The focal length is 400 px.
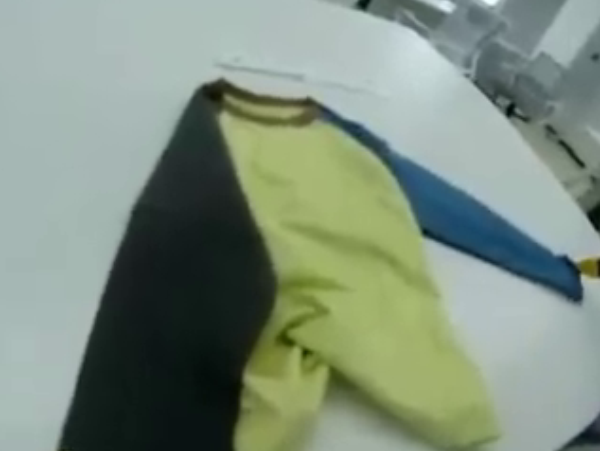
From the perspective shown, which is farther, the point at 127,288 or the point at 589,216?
the point at 589,216

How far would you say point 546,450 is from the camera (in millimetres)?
276

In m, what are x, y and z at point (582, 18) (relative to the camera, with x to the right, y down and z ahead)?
(2.967, -2.391, 3.092)

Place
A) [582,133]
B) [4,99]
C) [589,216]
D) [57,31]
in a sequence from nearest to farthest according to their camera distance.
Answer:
1. [4,99]
2. [57,31]
3. [589,216]
4. [582,133]

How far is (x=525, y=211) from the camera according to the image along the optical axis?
0.571 m

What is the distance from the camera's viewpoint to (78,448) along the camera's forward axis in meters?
0.166

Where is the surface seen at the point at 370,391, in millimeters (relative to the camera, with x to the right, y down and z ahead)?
(46, 106, 242)

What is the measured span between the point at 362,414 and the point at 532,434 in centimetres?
18.3

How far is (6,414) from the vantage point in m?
0.166

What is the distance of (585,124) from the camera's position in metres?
3.954

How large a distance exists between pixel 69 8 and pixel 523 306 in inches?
33.29

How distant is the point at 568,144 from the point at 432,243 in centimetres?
514.3

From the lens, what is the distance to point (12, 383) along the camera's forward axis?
18.0 centimetres

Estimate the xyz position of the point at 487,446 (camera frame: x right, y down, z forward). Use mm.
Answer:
(153, 170, 261)

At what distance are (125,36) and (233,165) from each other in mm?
363

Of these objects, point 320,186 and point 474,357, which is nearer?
point 474,357

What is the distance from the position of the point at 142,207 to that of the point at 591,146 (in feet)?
17.280

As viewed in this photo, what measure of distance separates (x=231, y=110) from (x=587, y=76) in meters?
5.299

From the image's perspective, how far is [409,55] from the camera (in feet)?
3.069

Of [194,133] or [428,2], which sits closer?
[194,133]

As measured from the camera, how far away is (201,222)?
28.7 cm

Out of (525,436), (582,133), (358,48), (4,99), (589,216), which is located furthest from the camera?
(582,133)

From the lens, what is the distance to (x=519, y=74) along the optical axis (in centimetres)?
317.1
